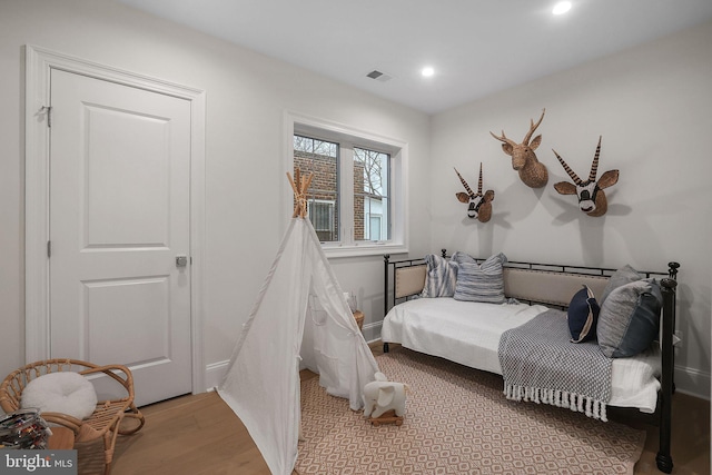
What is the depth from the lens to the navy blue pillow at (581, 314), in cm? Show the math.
Opposite edges: (583, 285), (583, 342)
Physical size across the line of sight ≈ 35.7 cm
Size in pixels = 342 - 285 = 57 px
Focal length ≈ 340 px
Depth = focal length · physical size / size in pixels = 340 · 35.7 / 57 = 212.9 cm
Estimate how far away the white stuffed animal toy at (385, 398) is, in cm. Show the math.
Opposite edges: (378, 371), (378, 417)
Physical size across the line of sight ≈ 27.2 cm
Size in pixels = 417 - 371 = 46 px
Depth = focal length · physical size / size in pixels = 340 · 27.2 / 46 = 201.0 cm
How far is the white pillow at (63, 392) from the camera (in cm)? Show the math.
Opposite edges: (24, 388), (97, 401)
Physical size across the line of sight ≈ 36.0 cm
Size in pixels = √((97 - 24)² + (401 - 388)²) = 74 px
Depth = focal length · physical size / size in pixels = 340 · 36.0 / 74 = 165.4 cm
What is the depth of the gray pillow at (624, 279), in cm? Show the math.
Opposite edges: (599, 302), (643, 275)
Physical size across the line of sight ≈ 34.1 cm
Size in pixels = √((643 - 599)² + (302 - 275)²) = 52 px
Depth = focal length · physical size / size in pixels = 340 · 34.1 / 52 = 223.0 cm
